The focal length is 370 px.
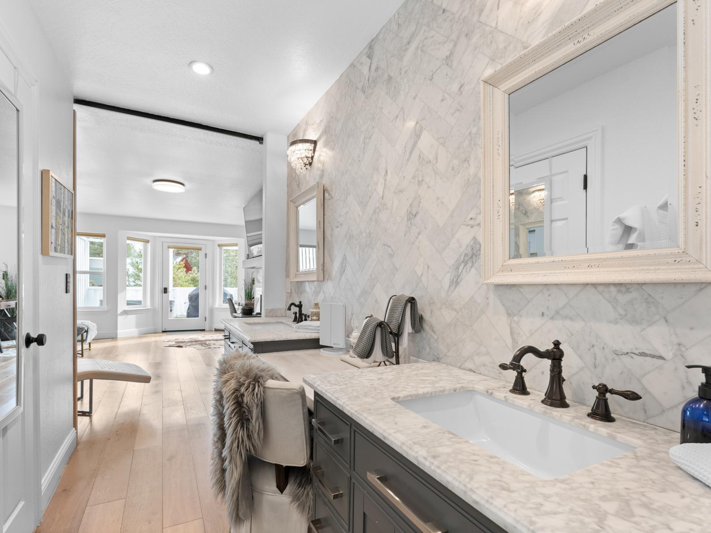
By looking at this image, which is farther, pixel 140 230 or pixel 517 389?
pixel 140 230

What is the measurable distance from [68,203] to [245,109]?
1.51m

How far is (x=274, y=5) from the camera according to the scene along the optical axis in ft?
6.34

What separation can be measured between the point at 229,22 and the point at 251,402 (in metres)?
2.06

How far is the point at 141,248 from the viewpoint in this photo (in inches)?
307

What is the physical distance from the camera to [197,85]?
2.68 metres

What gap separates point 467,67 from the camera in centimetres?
146

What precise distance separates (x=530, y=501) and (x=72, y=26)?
9.53 ft

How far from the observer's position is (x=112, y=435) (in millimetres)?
2736

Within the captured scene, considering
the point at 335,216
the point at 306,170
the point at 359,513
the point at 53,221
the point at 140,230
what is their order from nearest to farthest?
the point at 359,513 → the point at 53,221 → the point at 335,216 → the point at 306,170 → the point at 140,230

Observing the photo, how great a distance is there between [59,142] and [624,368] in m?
3.02

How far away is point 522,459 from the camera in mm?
1039

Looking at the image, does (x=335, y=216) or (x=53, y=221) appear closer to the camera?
(x=53, y=221)

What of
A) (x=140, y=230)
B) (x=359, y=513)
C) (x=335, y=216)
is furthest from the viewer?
(x=140, y=230)

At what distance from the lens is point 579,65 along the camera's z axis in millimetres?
1073

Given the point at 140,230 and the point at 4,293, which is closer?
the point at 4,293

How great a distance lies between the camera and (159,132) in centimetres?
345

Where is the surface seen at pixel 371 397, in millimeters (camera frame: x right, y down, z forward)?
(44, 381, 1067)

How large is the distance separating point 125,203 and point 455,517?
23.3ft

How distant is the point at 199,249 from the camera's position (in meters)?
8.55

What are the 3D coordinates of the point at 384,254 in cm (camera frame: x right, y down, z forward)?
(15, -7, 202)

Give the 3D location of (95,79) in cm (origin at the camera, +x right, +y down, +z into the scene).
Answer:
(-187, -134, 254)

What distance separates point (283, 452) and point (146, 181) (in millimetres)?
4932
